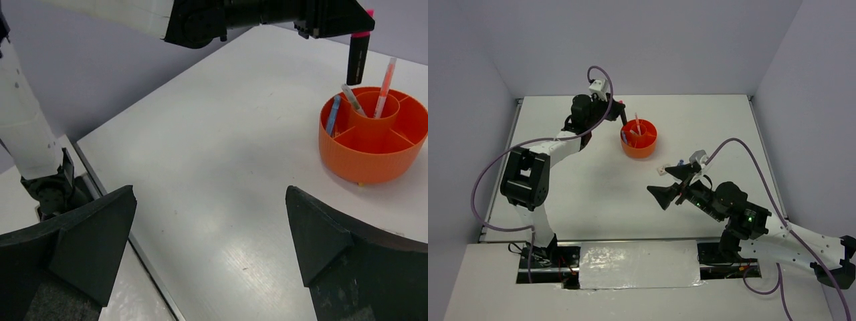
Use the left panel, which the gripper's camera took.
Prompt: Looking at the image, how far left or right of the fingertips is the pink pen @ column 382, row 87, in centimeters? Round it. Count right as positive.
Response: 24

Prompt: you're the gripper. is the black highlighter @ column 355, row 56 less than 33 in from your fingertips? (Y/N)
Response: Y.

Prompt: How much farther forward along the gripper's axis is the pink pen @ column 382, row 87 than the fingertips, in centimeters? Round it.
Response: 24

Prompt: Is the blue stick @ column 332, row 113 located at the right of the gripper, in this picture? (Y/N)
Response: Y.

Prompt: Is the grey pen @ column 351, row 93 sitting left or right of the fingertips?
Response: right

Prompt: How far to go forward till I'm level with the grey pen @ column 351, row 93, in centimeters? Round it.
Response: 22

